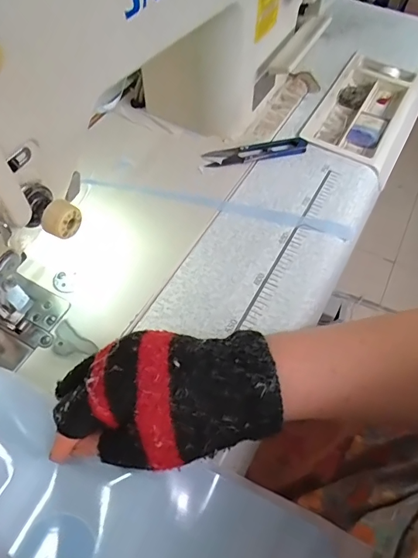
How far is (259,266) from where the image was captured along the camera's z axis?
36.7 cm

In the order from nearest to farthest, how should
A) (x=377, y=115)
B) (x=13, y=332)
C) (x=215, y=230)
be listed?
(x=13, y=332) < (x=215, y=230) < (x=377, y=115)

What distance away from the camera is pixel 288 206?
403 mm

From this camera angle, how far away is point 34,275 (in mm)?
357

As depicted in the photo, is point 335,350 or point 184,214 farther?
point 184,214

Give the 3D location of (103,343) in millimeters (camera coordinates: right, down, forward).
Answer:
(-80, 48, 327)

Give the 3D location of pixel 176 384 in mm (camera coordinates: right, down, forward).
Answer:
(-18, 57, 233)

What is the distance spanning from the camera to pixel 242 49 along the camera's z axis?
0.38 metres

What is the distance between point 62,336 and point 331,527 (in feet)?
0.78

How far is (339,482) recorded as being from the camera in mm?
423

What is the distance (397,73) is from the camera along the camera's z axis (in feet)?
1.62

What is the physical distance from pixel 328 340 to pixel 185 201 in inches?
7.59

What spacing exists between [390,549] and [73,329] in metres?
0.30

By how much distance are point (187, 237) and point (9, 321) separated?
160 mm

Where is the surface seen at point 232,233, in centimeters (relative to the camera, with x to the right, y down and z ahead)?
(2.0, -4.0, 38.2)

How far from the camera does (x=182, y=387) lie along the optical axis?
0.765 feet

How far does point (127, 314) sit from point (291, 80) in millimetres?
346

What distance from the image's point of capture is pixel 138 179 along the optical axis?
0.41 m

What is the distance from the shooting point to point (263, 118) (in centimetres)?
46.8

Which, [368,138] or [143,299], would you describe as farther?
[368,138]

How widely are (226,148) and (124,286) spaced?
19.0cm

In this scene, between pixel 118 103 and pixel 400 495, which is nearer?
pixel 400 495

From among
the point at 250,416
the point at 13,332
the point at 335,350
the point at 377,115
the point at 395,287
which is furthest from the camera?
the point at 395,287
